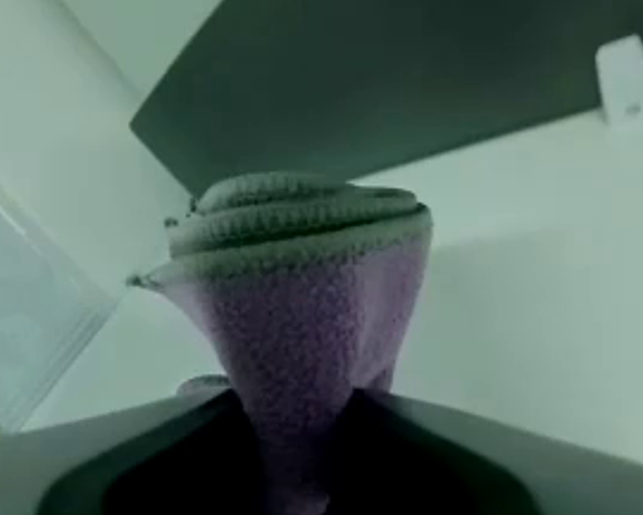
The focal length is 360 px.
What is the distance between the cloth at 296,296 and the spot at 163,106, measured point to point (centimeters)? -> 51.1cm
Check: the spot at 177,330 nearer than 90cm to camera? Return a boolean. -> true
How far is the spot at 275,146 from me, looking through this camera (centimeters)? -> 44.8cm
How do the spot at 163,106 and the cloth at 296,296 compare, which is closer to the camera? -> the cloth at 296,296
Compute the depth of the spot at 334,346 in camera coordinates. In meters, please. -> 0.084m
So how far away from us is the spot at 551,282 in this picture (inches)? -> 7.6in
